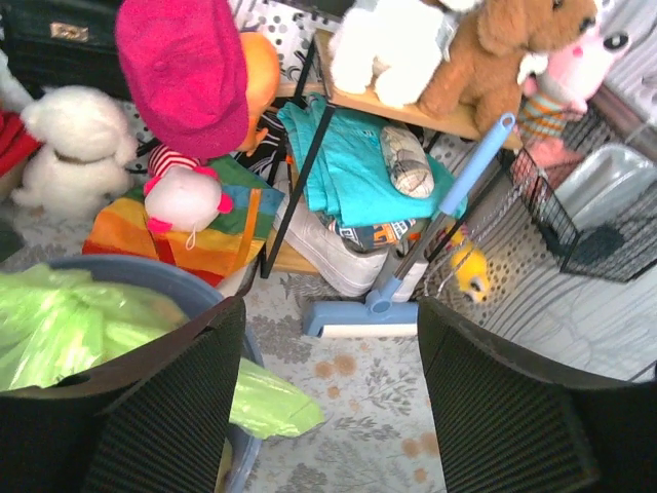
Determine whether the white shoe located at 329,251 is located at a distance greater than 52 cm from the camera. (Y/N)
=> Y.
checking depth order, the spot at 346,291 or the spot at 375,226 nearer the camera? Answer in a sentence.
=> Between the spot at 375,226 and the spot at 346,291, the nearer to the camera turns out to be the spot at 375,226.
What's the distance to the black shelf rack located at 311,155 from the camera position in cm? Answer in a sentence.
=> The distance between the lens and the black shelf rack located at 311,155 is 51.6 cm.
what depth is the spot at 500,375 at
(Unit: cm) Answer in a sentence.
=> The spot at 500,375 appears at a camera distance of 7.6 cm.
